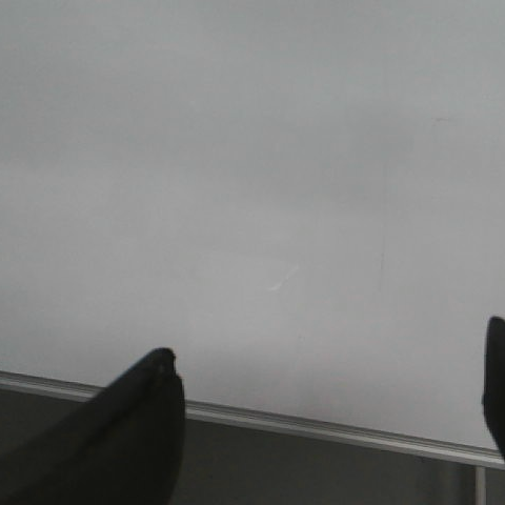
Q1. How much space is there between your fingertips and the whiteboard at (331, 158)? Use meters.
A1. about 0.205 meters

